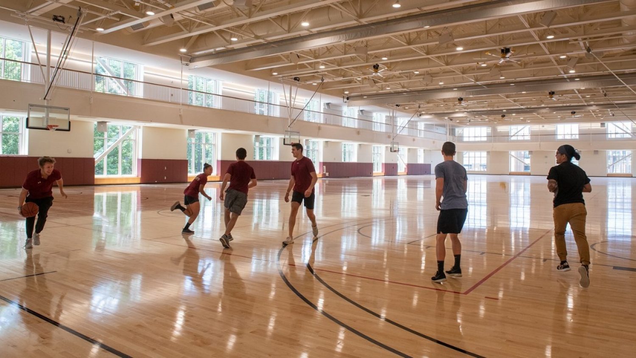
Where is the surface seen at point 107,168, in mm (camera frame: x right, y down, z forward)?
(-13512, -694, 28328)

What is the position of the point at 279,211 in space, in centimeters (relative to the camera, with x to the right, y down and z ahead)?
(-120, 102, 1386)

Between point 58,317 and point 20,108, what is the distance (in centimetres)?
2066

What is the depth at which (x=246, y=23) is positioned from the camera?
20.7 meters

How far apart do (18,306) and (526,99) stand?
40950 mm

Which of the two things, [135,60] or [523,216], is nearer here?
[523,216]

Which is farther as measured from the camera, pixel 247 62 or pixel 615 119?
pixel 615 119

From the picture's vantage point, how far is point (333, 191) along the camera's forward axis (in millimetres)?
24359

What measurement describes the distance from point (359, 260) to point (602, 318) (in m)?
3.40

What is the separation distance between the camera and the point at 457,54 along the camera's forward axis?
24797 millimetres

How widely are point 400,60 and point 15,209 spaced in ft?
66.0

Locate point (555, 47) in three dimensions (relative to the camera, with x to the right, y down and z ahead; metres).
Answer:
(11.78, -6.54, 21.92)

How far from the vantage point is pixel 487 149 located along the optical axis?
58.7 m

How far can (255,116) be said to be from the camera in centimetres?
3284

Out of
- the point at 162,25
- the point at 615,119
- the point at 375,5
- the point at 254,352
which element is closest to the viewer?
the point at 254,352

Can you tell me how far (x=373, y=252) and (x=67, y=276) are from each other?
15.3ft

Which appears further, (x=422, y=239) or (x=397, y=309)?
(x=422, y=239)

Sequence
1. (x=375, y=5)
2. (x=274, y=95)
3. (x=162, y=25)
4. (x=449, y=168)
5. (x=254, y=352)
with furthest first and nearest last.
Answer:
(x=274, y=95), (x=162, y=25), (x=375, y=5), (x=449, y=168), (x=254, y=352)

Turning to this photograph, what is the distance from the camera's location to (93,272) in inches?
233

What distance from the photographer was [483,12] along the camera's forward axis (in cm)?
1563

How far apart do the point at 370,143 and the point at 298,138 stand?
13.1m

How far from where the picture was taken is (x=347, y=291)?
5238 mm

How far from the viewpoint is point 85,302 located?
4.66 m
